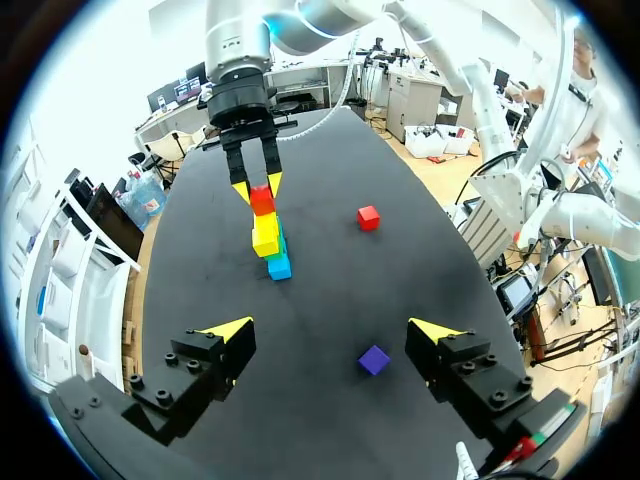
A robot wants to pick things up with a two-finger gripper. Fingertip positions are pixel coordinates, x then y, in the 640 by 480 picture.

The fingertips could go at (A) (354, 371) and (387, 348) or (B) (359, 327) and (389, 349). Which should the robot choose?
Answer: A

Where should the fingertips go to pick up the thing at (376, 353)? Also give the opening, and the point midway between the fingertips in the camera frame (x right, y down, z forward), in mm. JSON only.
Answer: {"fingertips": [[358, 374], [385, 347]], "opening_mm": 53, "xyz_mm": [58, 160, 252]}

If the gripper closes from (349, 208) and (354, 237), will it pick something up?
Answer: No

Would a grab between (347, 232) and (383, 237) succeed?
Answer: No

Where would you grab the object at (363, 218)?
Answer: [[351, 218], [385, 225]]

